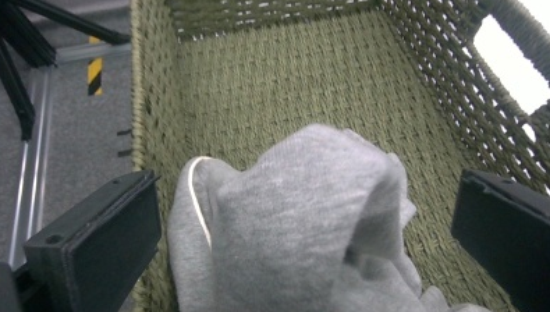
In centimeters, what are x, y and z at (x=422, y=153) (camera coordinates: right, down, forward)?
(13.6, -0.2, 27.4)

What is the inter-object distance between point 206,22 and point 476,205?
339 millimetres

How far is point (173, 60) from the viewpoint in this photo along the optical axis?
291 mm

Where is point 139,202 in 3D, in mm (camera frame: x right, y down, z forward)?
(-36, 13, 81)

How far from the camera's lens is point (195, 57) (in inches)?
13.33

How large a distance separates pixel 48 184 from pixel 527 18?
123.2cm

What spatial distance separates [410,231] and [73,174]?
1.101m

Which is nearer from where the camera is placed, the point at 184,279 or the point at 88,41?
the point at 184,279

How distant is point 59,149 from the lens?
3.477 feet

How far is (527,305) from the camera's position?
68 mm

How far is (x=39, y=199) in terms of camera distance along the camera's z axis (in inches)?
38.54

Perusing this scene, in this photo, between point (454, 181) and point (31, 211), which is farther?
point (31, 211)

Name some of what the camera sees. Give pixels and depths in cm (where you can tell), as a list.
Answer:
- thin pale cord (195,201)
- grey sweatshirt (298,236)
- basket (263,89): 31.5 cm

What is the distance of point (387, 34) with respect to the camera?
0.350 metres

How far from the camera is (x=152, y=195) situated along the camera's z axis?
88 mm

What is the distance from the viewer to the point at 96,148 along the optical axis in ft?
3.476

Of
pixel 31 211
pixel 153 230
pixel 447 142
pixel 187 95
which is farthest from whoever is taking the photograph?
pixel 31 211

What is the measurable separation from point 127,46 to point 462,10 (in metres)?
1.328
